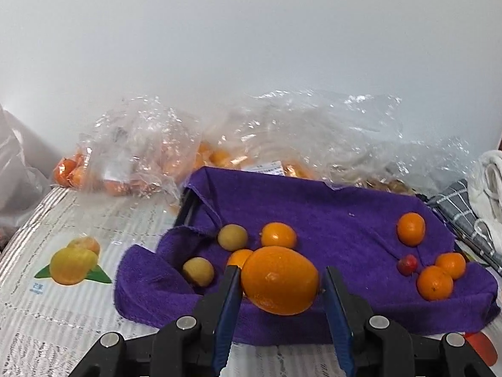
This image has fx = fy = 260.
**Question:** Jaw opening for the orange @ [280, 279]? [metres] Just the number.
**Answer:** 0.035

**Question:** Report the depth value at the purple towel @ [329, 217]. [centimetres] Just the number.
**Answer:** 33.6

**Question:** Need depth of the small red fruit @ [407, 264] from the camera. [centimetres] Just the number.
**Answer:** 25.5

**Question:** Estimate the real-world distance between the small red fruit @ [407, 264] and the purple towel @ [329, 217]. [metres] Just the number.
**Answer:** 0.120

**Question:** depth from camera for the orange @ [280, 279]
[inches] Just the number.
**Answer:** 4.2

